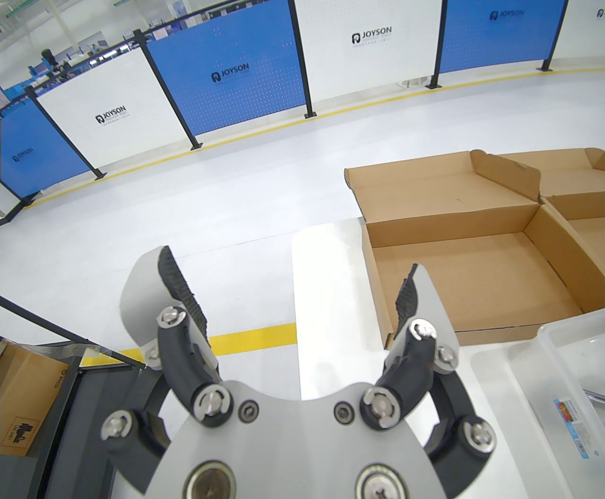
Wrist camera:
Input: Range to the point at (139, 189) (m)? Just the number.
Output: 2.40
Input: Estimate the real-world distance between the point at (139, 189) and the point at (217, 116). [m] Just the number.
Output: 1.27
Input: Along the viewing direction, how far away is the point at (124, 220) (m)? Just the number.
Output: 2.03
